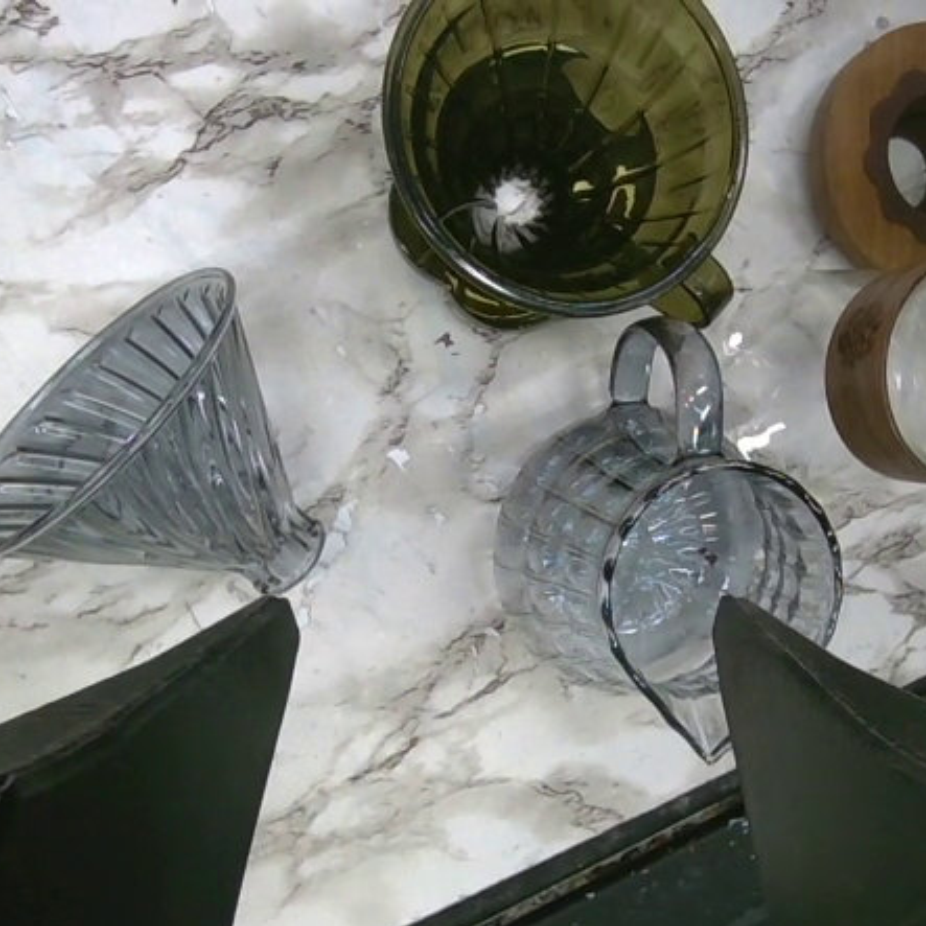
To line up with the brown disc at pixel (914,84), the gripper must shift right.
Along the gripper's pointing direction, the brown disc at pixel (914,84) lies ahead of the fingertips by 24 centimetres.
